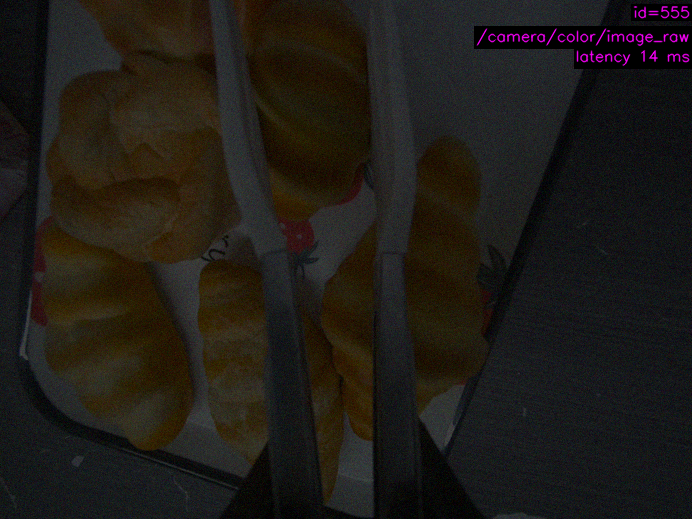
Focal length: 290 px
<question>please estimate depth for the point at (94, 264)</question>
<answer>The point at (94, 264) is at a depth of 15.6 cm.</answer>
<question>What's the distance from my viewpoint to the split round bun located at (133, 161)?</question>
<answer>The range from the camera to the split round bun located at (133, 161) is 13.0 cm.</answer>
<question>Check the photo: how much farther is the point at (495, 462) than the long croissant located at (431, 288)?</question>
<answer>From the viewpoint, the point at (495, 462) is farther than the long croissant located at (431, 288) by approximately 6.0 cm.</answer>
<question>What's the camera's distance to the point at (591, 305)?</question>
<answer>Measured from the camera, the point at (591, 305) is 15.8 cm away.</answer>
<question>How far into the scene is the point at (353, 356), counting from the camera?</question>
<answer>Relative to the camera, the point at (353, 356) sits at a depth of 13.2 cm.</answer>
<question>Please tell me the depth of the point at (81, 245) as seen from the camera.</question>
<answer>The distance from the camera to the point at (81, 245) is 15.5 cm.</answer>
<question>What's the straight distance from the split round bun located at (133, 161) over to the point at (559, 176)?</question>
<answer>distance from the split round bun located at (133, 161) to the point at (559, 176) is roughly 20.2 cm</answer>
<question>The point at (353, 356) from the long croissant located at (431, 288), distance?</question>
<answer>Measured in 3D, the distance from the point at (353, 356) to the long croissant located at (431, 288) is 4.6 cm.</answer>
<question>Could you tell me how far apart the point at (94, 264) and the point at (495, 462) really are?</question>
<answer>As the crow flies, the point at (94, 264) to the point at (495, 462) is 25.6 cm.</answer>
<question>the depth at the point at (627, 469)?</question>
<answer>Relative to the camera, the point at (627, 469) sits at a depth of 17.1 cm.</answer>
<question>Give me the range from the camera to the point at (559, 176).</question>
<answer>The photo places the point at (559, 176) at a depth of 14.6 cm.</answer>
